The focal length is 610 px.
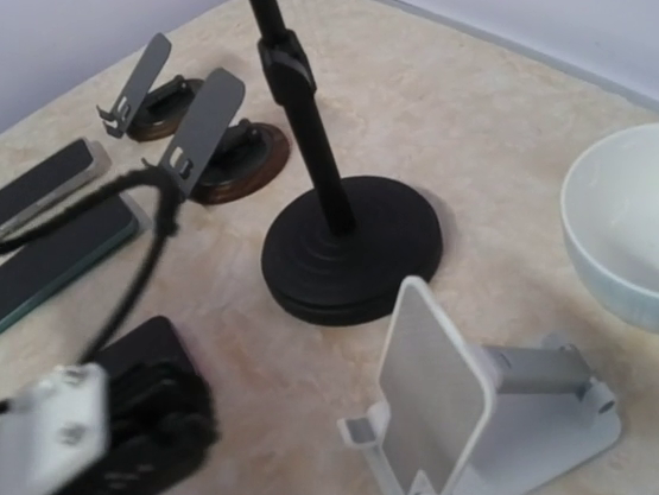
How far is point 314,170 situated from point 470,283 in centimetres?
10.8

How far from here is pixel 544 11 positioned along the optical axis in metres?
0.473

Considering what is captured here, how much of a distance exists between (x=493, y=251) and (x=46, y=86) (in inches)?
24.30

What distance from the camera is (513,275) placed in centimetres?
33.2

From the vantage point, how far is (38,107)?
0.720 meters

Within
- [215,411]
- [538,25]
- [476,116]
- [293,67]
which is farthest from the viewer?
[538,25]

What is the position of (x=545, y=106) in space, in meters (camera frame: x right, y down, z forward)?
(0.159, -0.104, 0.427)

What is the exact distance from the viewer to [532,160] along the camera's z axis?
1.284 feet

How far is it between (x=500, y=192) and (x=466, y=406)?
8.45 inches

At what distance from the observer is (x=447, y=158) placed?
41.5cm

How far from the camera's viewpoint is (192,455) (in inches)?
6.03

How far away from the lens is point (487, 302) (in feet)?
1.067

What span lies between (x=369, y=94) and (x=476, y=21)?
0.498 ft

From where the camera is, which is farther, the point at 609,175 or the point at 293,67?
the point at 609,175

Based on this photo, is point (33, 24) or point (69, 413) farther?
point (33, 24)

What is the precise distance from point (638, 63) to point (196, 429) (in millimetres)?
419

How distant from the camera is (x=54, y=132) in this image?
61.8cm

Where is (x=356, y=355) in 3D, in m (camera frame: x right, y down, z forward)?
(0.015, 0.058, 0.324)

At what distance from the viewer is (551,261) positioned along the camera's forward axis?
1.090ft

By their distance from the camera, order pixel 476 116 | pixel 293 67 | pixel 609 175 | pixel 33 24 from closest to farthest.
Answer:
pixel 293 67 < pixel 609 175 < pixel 476 116 < pixel 33 24

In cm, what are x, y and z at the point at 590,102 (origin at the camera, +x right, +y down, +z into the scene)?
(19.0, -10.6, 41.6)

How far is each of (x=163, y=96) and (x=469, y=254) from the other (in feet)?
1.145

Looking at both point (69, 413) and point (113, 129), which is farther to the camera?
point (113, 129)
